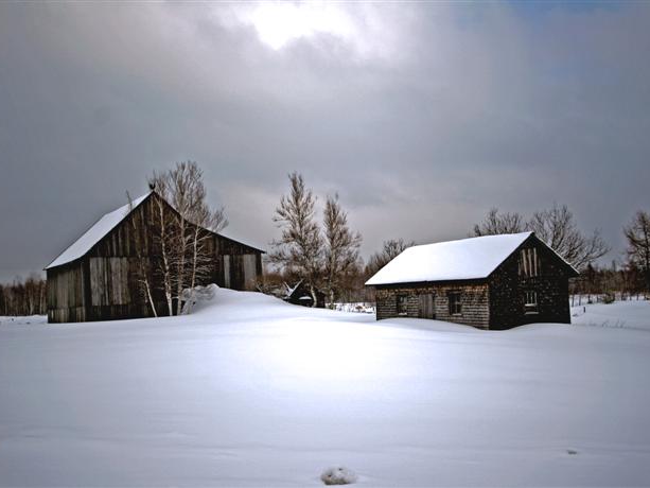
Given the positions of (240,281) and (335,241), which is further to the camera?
(335,241)

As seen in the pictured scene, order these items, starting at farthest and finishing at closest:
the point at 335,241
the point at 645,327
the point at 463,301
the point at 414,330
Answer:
1. the point at 335,241
2. the point at 645,327
3. the point at 463,301
4. the point at 414,330

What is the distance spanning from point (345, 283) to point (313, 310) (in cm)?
1318

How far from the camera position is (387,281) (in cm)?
2982

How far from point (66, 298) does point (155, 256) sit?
8.00m

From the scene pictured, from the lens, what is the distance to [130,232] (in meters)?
34.7

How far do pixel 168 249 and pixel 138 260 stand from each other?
2.11 m

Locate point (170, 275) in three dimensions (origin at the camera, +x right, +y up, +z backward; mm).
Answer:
(-10834, -2193, -34601)

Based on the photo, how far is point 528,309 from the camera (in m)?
26.6

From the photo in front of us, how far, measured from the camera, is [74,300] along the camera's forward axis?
35.0 meters

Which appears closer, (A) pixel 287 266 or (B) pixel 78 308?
(B) pixel 78 308

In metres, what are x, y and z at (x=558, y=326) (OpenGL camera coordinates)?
(11.77, -4.15, -24.69)

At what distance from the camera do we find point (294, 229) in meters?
45.0

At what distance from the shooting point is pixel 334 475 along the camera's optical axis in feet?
19.6

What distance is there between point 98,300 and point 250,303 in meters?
10.2

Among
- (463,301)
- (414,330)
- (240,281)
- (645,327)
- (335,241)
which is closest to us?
(414,330)

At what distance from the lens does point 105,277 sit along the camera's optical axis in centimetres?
3368

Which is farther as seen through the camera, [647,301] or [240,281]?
[647,301]

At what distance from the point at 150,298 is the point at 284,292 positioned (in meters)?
18.2

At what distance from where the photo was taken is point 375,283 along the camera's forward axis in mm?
30433

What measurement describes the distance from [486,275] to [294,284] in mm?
29166

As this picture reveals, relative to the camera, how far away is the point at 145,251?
3481 centimetres

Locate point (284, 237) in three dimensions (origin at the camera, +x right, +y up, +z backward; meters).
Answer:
(-3.70, 0.63, -45.30)
